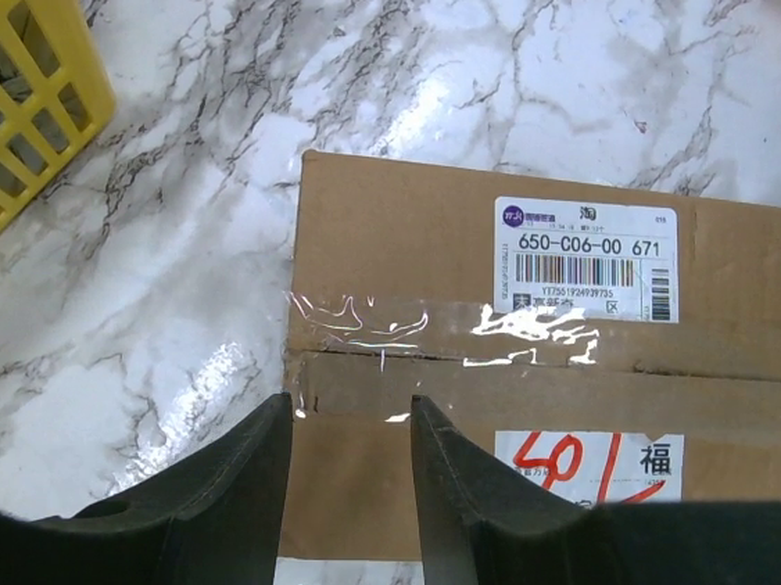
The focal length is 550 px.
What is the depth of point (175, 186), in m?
0.28
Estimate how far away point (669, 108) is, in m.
0.32
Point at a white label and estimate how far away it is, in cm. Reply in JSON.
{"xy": [601, 259], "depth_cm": 20.7}
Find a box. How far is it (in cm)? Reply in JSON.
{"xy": [394, 319], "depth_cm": 19.5}
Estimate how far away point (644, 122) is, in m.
0.32
